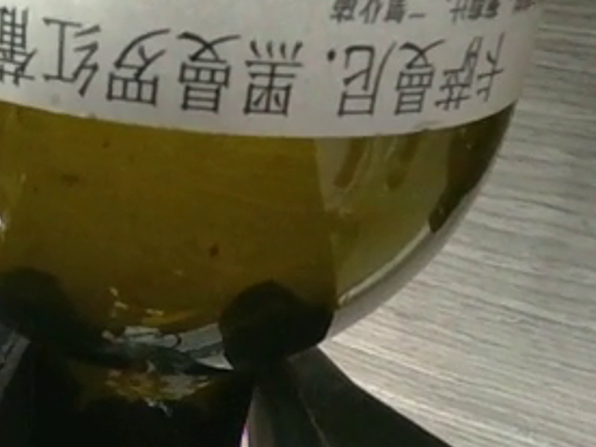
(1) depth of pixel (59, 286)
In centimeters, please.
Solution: Around 9.3cm
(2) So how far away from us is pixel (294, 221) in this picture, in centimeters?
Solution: Around 9.0cm
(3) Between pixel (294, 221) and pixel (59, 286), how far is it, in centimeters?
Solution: Around 2.5cm
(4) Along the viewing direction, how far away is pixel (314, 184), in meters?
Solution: Around 0.088m
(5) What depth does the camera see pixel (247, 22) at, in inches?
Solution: Around 3.0in
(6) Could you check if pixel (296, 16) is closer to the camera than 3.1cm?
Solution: No
